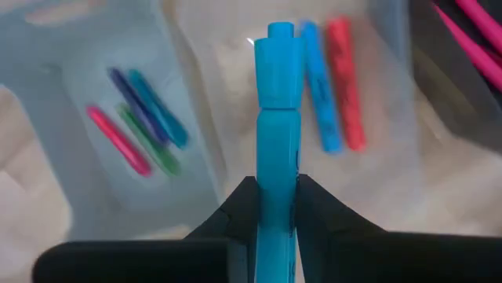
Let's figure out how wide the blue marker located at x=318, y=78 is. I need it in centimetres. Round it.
2 cm
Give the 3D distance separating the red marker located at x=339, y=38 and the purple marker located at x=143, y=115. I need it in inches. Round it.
8 in
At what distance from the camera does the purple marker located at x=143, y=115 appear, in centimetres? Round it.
25 cm
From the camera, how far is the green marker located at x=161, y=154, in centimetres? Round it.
26 cm
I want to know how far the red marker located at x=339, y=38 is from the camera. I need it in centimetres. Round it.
22 cm
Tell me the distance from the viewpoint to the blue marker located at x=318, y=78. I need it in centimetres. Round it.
23 cm
